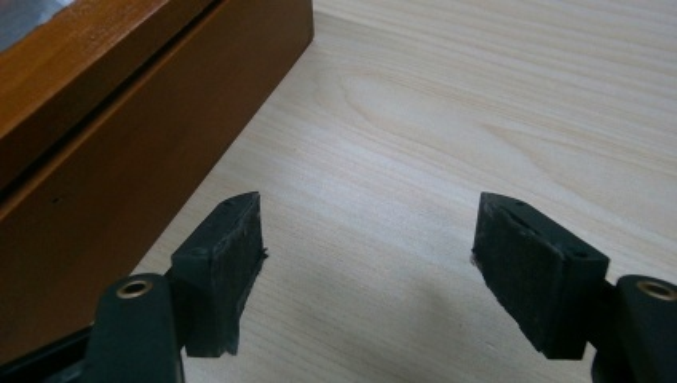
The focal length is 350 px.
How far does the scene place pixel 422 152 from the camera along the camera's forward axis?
5.79 inches

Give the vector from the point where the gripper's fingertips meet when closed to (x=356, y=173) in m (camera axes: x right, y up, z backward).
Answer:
(-0.001, 0.014, -0.030)

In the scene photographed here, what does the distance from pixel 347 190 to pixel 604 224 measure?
97mm

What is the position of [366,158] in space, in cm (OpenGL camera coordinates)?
(1.2, 1.4, -14.6)

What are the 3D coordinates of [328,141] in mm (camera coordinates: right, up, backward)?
(-4, 22, -151)

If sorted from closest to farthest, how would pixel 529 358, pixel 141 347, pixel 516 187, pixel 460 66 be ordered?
pixel 141 347
pixel 529 358
pixel 516 187
pixel 460 66

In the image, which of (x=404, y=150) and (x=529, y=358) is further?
(x=404, y=150)

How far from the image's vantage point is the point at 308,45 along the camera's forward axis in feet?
0.59

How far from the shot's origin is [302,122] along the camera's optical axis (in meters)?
0.16

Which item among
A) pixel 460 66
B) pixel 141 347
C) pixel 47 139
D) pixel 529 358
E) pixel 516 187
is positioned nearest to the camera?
pixel 141 347

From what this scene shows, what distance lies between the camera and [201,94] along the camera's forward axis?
121 millimetres

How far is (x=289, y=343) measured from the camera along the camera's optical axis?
111 mm

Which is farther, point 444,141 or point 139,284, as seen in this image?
point 444,141

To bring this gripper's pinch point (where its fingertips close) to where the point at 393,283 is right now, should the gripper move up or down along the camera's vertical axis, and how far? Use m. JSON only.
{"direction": "down", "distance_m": 0.025}

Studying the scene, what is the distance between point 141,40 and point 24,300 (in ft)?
0.24

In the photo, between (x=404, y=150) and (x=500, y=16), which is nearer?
(x=404, y=150)

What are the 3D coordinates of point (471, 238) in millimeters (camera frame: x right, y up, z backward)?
(49, -17, -128)

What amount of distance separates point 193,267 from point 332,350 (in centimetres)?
6.4

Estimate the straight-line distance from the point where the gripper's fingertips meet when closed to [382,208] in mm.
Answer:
24

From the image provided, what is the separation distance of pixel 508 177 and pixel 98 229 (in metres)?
0.15

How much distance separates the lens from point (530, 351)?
108 mm

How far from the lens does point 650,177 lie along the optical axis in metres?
0.14

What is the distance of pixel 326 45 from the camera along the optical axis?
18.0cm

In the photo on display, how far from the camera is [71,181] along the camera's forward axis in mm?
88

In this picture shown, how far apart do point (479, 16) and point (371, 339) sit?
0.18 m

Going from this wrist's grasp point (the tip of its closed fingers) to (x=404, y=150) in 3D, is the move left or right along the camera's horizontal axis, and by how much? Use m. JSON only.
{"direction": "right", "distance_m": 0.020}

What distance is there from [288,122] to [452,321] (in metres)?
0.10
